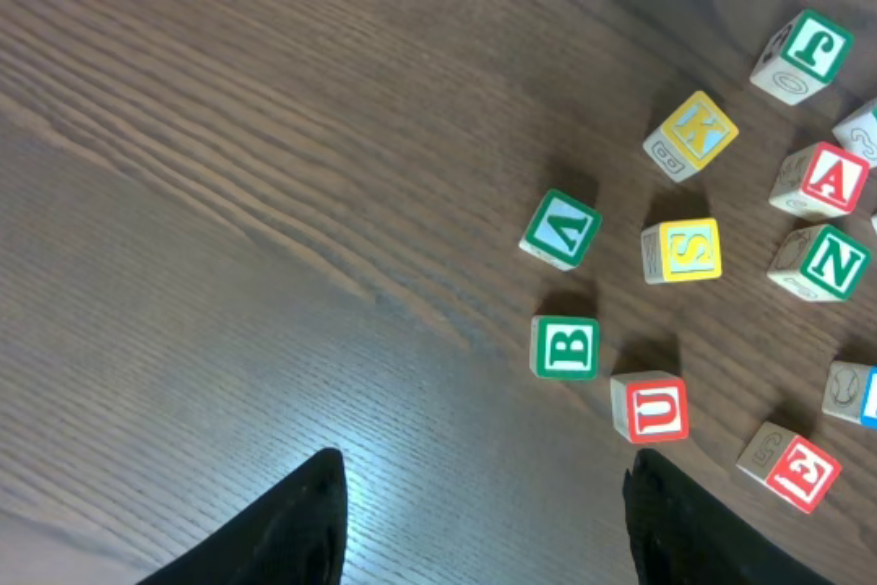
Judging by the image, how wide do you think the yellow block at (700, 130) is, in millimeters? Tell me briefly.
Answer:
To fit around the yellow block at (700, 130), the fingers should spread 30 millimeters.
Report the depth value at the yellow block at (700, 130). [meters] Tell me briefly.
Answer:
The depth of the yellow block at (700, 130) is 0.264 meters.
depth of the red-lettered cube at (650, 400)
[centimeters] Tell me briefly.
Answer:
Relative to the camera, the red-lettered cube at (650, 400) sits at a depth of 26.1 centimeters.
